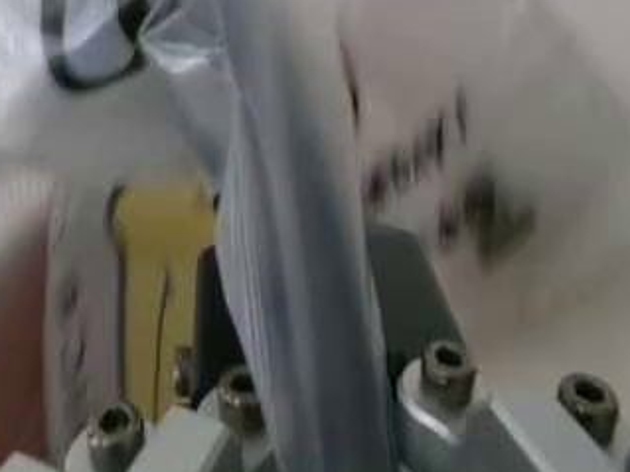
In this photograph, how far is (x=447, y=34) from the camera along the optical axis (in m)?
0.366

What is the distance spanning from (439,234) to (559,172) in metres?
0.073

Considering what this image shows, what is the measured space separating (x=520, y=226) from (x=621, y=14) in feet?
0.335

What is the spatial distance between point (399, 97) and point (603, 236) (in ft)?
0.457

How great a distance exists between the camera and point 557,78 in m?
0.370

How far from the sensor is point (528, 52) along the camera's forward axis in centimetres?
36.6

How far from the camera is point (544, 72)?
37.0cm

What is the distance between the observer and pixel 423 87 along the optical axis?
379 mm

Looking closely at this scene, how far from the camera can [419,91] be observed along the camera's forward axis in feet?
1.247

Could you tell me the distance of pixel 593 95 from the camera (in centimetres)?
37.3

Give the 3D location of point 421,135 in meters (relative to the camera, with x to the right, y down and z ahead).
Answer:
(0.061, -0.045, 0.390)

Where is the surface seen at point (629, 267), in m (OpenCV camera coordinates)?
(0.191, 0.014, 0.425)

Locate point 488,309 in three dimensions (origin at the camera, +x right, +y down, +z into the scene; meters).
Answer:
(0.112, 0.036, 0.441)

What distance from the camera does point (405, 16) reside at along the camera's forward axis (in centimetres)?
36.5

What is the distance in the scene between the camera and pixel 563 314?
445 mm

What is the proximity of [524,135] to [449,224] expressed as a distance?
5.9cm
